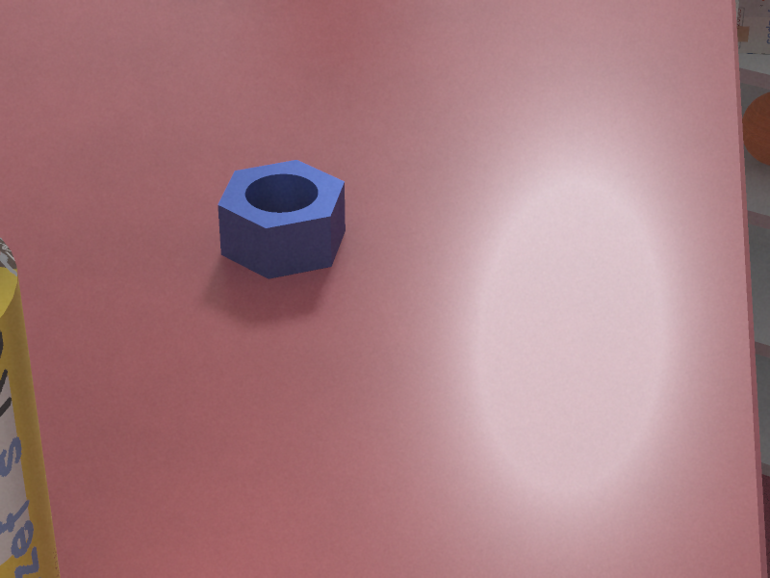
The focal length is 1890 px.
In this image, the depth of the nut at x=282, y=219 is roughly sixty-two centimetres.
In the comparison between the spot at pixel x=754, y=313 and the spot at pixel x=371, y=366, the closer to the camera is the spot at pixel x=371, y=366.
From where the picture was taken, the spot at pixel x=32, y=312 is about sixty-one centimetres away.
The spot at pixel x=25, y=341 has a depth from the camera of forty-one centimetres.
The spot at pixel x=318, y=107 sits seventy-two centimetres from the camera.
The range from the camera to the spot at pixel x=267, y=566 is fifty-two centimetres.
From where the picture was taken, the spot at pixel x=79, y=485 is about fifty-four centimetres away.
